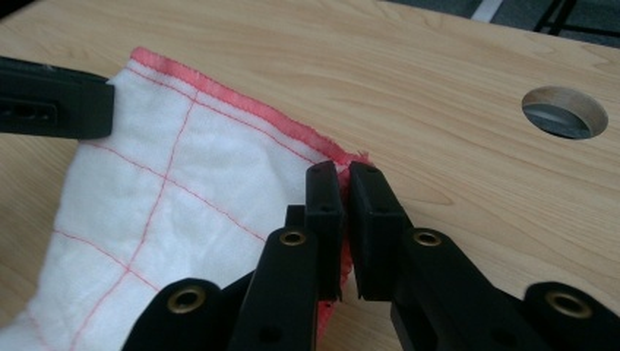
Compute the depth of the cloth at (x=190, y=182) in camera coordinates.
4.9 inches, roughly.
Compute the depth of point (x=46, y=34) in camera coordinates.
13.4 inches, roughly.
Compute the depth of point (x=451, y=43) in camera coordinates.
10.5 inches, roughly.
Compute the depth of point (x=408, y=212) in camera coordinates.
7.2 inches, roughly.
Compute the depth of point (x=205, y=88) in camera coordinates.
4.9 inches, roughly.
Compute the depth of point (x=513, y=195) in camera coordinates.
7.2 inches, roughly.
